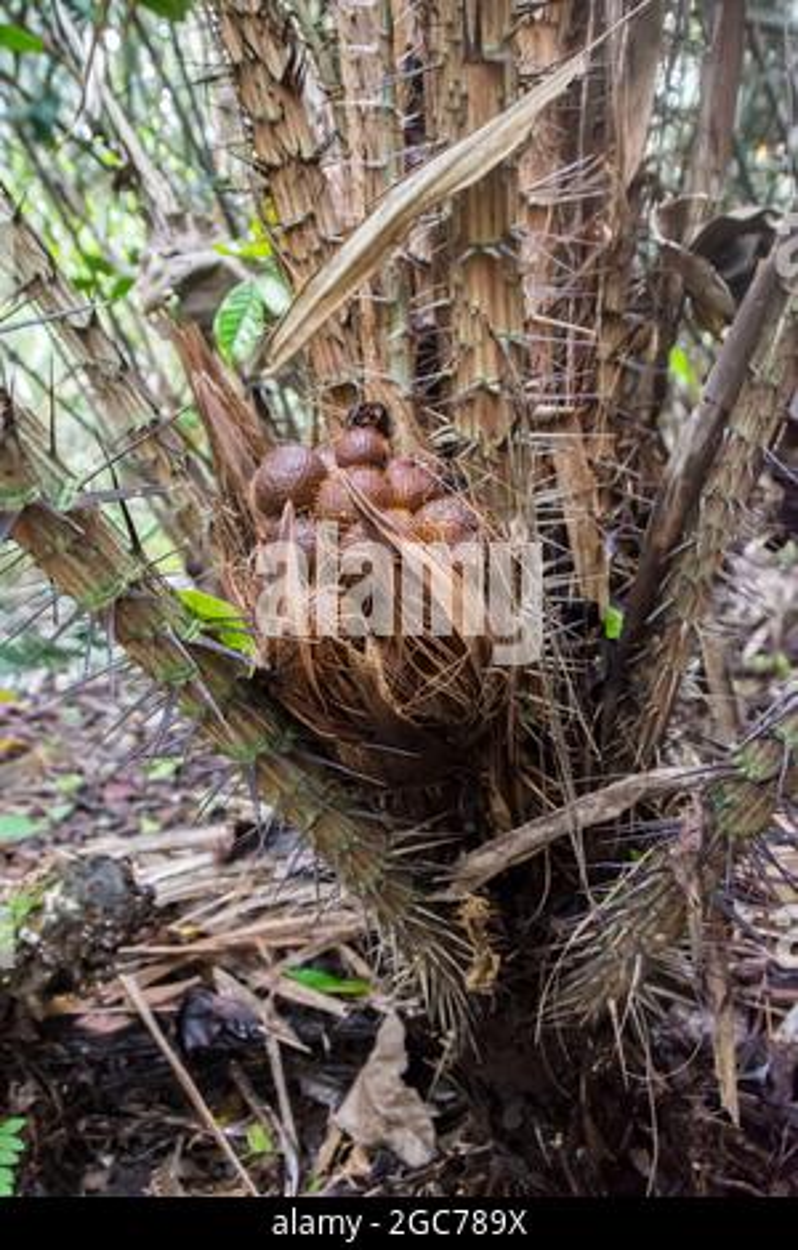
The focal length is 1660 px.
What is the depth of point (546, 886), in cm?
130.0
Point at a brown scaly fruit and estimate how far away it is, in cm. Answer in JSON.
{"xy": [341, 496], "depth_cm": 109.9}
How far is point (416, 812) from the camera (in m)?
1.277
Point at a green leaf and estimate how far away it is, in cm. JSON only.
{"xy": [240, 323], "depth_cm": 143.6}
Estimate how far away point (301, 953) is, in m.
1.777
